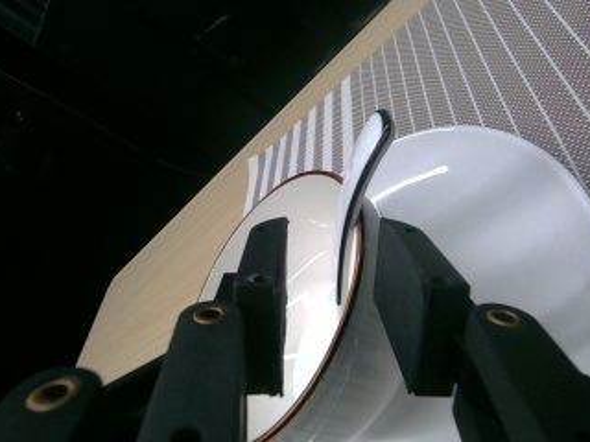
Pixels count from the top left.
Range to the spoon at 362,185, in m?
~0.098 m

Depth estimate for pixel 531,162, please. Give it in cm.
~15.7 cm

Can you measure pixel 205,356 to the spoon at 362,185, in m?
~0.057 m

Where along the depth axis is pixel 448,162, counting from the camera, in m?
~0.197 m

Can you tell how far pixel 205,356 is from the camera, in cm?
~5.9 cm

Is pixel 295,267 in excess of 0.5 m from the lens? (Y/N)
N

